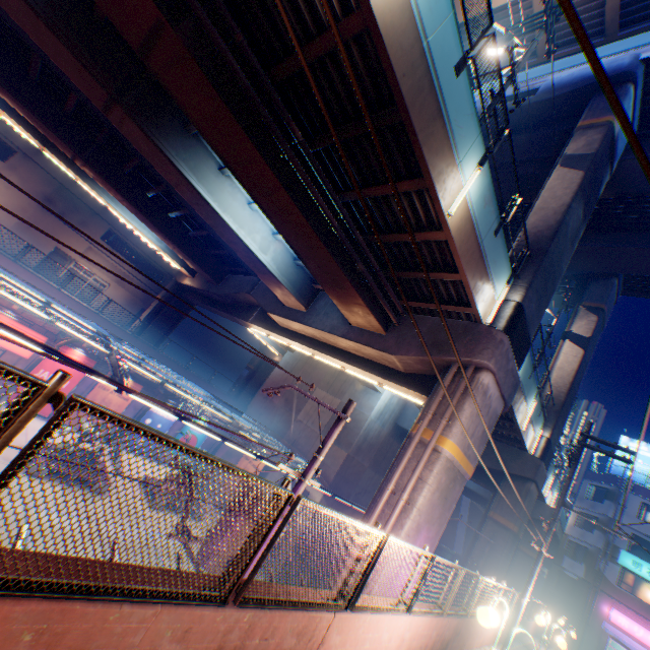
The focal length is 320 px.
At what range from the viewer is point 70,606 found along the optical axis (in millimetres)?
2289

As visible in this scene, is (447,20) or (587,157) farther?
(587,157)

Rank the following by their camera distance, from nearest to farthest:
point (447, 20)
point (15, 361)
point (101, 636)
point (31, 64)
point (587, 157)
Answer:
point (101, 636) < point (447, 20) < point (587, 157) < point (31, 64) < point (15, 361)

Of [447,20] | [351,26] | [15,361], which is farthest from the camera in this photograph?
[15,361]

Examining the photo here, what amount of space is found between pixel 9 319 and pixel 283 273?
16213mm

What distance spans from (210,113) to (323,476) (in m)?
21.8

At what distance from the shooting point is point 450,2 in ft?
22.9

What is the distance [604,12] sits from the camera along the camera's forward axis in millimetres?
14305

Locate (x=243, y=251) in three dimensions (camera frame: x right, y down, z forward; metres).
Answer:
(-3.95, -3.55, 15.69)

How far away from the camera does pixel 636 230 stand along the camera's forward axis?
2222 cm

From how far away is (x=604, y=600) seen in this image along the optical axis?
2747 centimetres

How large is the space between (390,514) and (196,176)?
13752 millimetres

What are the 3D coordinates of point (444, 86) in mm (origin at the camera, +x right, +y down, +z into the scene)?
(2731, -5450, 7438)

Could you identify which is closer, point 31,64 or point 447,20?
point 447,20

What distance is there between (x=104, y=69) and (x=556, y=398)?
2859 cm

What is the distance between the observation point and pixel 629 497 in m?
30.3

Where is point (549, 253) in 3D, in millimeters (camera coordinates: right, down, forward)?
(8982, -2859, 12977)

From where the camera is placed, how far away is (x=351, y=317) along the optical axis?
14547 millimetres

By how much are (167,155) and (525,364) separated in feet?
59.8

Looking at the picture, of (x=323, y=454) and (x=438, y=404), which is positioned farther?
(x=438, y=404)

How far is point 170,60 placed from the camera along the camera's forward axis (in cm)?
754

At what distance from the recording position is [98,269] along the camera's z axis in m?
38.2

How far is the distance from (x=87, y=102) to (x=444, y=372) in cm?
2072
